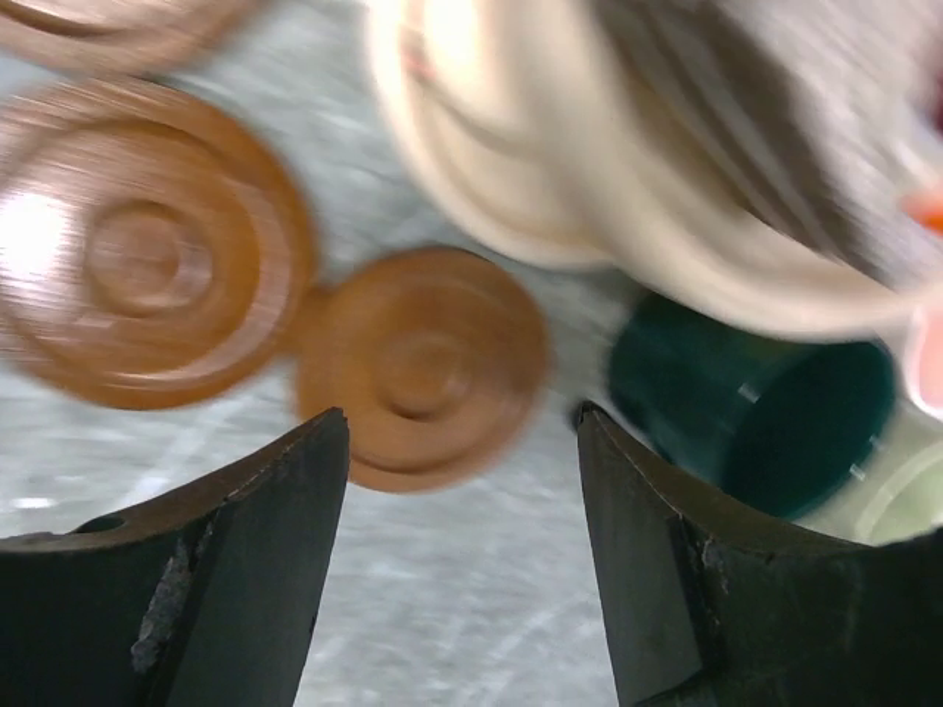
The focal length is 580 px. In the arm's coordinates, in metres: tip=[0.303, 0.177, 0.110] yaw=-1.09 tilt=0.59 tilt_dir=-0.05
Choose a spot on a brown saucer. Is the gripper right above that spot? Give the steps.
Brown saucer: at (430, 352)
Going straight down, the gripper lands at: (399, 317)
Gap right in the picture ≈ 0.012 m
Gap up in the picture ≈ -0.018 m
Picture right, in the arm's axes = (cos(yaw), sin(yaw)) = (cos(-1.09), sin(-1.09)) = (0.462, -0.887)
Picture up, in the arm's axes = (-sin(yaw), cos(yaw)) = (0.887, 0.462)
Move = gap right × picture right + gap up × picture up = 0.012 × (0.462, -0.887) + (-0.018) × (0.887, 0.462) = (-0.010, -0.019) m
Goal = tip + move = (0.303, 0.177) + (-0.010, -0.019) = (0.293, 0.158) m
Length of the move = √((-0.010)² + (-0.019)²) = 0.021 m
Lined up (within 0.02 m)? 0.021 ≥ 0.02, so no
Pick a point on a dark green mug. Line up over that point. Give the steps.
Dark green mug: at (774, 420)
Going straight down, the gripper lands at: (399, 317)
Gap right in the picture ≈ 0.171 m
Gap up in the picture ≈ -0.060 m
Picture right, in the arm's axes = (cos(yaw), sin(yaw)) = (cos(-1.09), sin(-1.09)) = (0.462, -0.887)
Picture up, in the arm's axes = (-sin(yaw), cos(yaw)) = (0.887, 0.462)
Move = gap right × picture right + gap up × picture up = 0.171 × (0.462, -0.887) + (-0.060) × (0.887, 0.462) = (0.026, -0.179) m
Goal = tip + move = (0.303, 0.177) + (0.026, -0.179) = (0.329, -0.002) m
Length of the move = √(0.026² + (-0.179)²) = 0.181 m
Lined up to begin with (within 0.02 m)? 0.181 ≥ 0.02, so no
